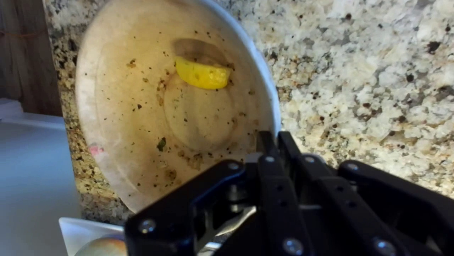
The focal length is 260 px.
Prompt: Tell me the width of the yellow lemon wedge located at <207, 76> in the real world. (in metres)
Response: 0.022 m.

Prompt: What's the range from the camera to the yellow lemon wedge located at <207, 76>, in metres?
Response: 0.233 m.

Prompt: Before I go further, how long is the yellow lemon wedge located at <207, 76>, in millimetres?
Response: 50 mm.

